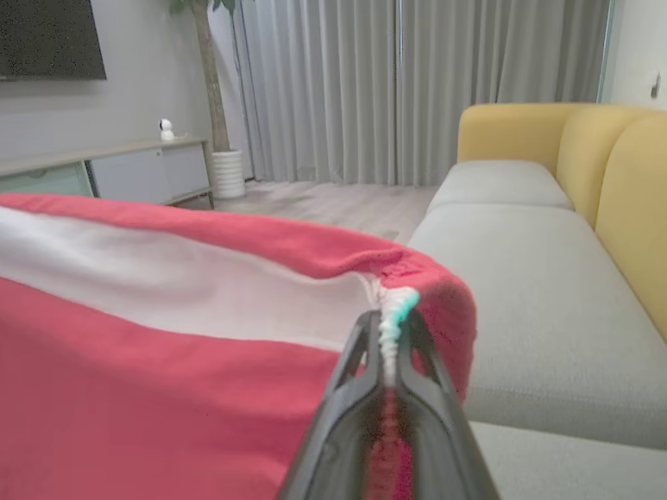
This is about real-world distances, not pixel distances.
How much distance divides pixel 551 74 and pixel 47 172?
3322 mm

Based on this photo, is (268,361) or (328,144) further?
(328,144)

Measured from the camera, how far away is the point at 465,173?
2146mm

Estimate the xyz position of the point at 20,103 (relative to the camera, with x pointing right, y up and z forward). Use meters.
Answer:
(-1.580, 0.741, 2.369)

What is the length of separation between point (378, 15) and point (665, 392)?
366.8 cm

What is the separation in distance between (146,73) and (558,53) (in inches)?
116.61

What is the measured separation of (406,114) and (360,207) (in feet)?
3.660

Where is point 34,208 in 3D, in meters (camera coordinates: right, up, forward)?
(-0.106, 0.014, 0.164)

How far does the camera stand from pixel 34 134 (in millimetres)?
2438

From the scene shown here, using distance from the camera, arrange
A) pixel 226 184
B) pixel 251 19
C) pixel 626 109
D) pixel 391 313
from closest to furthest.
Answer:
pixel 391 313
pixel 626 109
pixel 226 184
pixel 251 19

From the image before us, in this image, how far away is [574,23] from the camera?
3.035 m

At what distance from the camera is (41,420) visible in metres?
0.157

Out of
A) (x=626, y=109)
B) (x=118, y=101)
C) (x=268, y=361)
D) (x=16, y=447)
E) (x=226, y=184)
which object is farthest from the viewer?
(x=226, y=184)

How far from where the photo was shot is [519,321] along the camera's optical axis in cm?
68.5

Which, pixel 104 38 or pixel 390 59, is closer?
pixel 104 38

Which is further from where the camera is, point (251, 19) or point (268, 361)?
point (251, 19)

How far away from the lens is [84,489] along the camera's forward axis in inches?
6.29

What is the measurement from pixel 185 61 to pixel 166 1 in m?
0.393

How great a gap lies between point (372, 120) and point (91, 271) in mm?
3876

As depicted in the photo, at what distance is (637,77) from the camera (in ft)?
6.931

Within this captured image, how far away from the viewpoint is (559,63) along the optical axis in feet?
10.314

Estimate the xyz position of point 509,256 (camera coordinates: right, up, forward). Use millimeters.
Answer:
(418, -14, 970)

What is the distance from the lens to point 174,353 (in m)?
0.129
